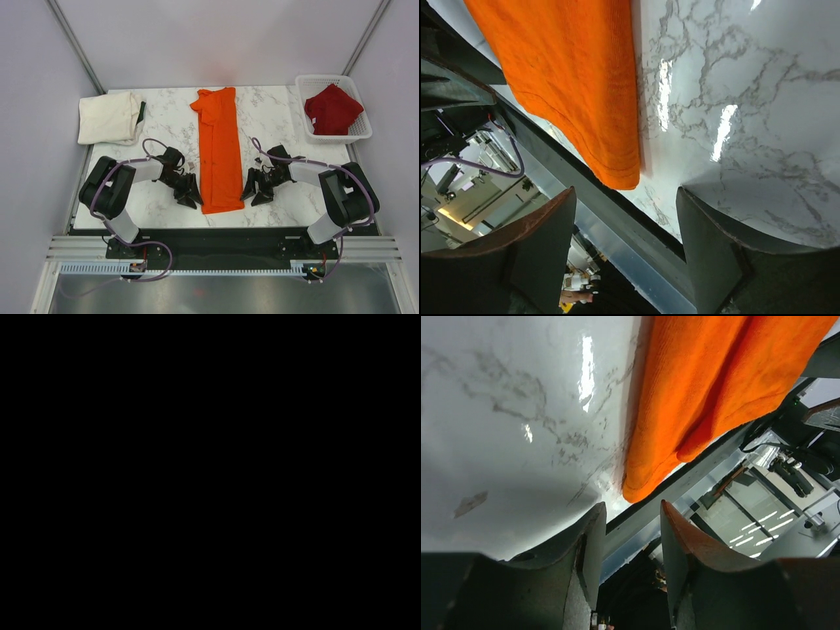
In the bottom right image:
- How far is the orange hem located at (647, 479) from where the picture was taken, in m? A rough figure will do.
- 0.15 m, roughly.
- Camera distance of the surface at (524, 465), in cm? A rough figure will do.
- Around 8 cm.
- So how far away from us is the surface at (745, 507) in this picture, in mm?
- The camera is 4147 mm from the surface at (745, 507).
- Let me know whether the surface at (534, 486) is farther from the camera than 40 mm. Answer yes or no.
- yes
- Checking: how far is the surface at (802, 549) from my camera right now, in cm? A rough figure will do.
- Somewhere near 90 cm.
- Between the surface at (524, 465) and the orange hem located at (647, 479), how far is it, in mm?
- About 83 mm.
